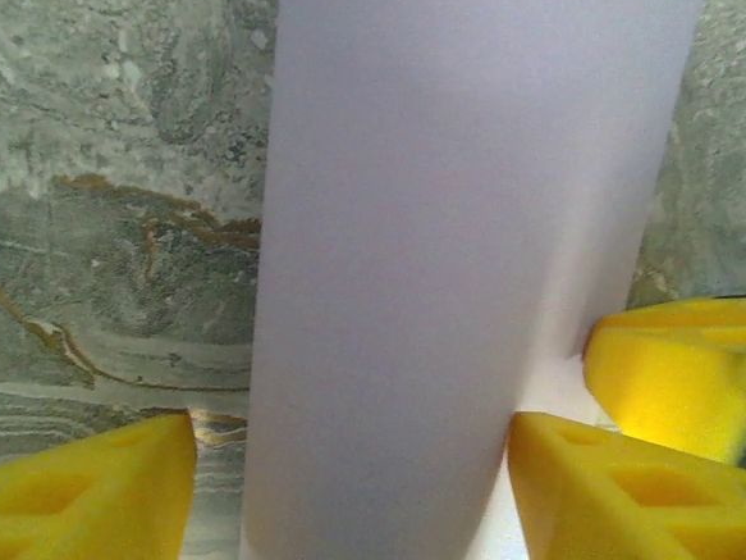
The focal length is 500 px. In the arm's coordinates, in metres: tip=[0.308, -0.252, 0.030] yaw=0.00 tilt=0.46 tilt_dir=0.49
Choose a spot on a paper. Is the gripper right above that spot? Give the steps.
Paper: pixel (465, 227)
Where the gripper would land: (349, 442)
Offset right in the picture ≈ 0.018 m
Offset up in the picture ≈ 0.040 m
Picture right, in the arm's axes = (cos(yaw), sin(yaw)) = (cos(0.00), sin(0.00)) = (1.000, 0.000)
Picture up, in the arm's axes = (-sin(yaw), cos(yaw)) = (0.000, 1.000)
Move = offset right × picture right + offset up × picture up = 0.018 × (1.000, 0.000) + 0.040 × (0.000, 1.000) = (0.018, 0.040) m
Goal = tip + move = (0.308, -0.252) + (0.018, 0.040) = (0.326, -0.212) m
Distance to move = √(0.018² + 0.040²) = 0.044 m
Lined up (within 0.02 m)? 0.044 ≥ 0.02, so no
